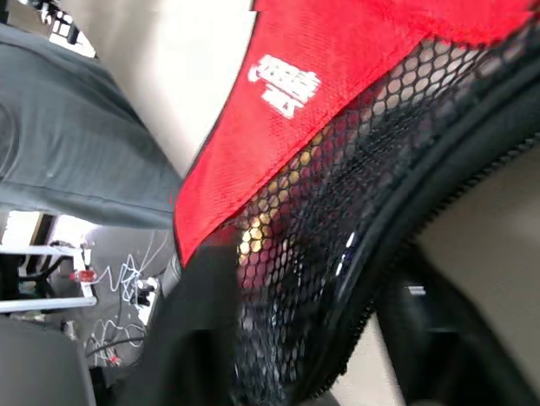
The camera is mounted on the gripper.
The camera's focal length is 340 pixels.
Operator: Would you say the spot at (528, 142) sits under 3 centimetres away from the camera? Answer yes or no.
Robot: No.
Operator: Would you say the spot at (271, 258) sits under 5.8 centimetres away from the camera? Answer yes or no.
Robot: No.
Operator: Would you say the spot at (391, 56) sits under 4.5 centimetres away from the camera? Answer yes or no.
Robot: No.
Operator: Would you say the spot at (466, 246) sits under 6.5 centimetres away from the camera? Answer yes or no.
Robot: No.
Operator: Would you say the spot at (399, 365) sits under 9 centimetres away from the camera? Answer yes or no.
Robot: Yes.
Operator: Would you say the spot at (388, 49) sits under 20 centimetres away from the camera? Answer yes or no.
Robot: Yes.
